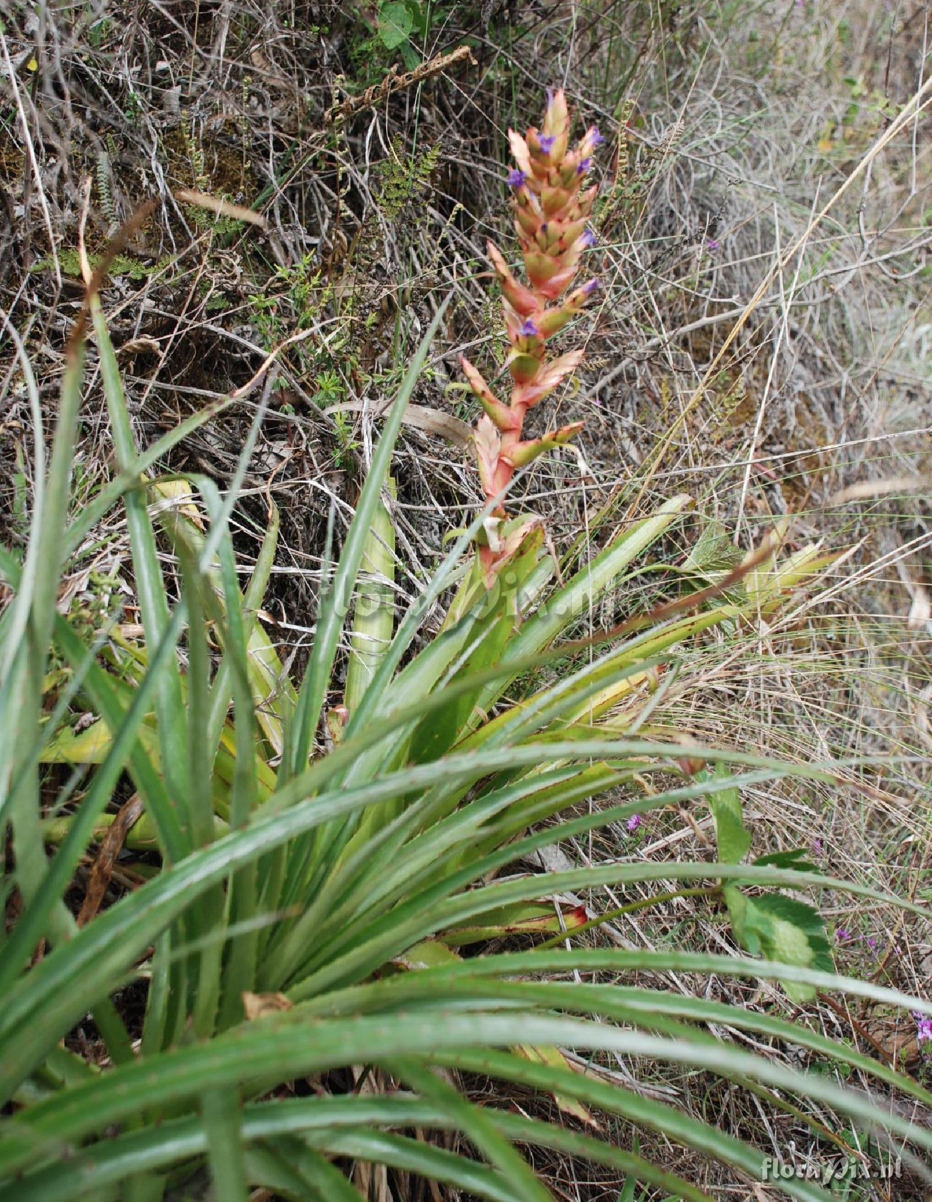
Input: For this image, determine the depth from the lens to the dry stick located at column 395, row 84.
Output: approximately 923 millimeters
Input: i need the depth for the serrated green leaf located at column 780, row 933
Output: approximately 600 millimeters
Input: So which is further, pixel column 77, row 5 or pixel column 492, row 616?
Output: pixel column 77, row 5
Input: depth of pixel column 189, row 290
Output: approximately 919 millimeters
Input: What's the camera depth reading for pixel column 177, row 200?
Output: approximately 945 millimeters
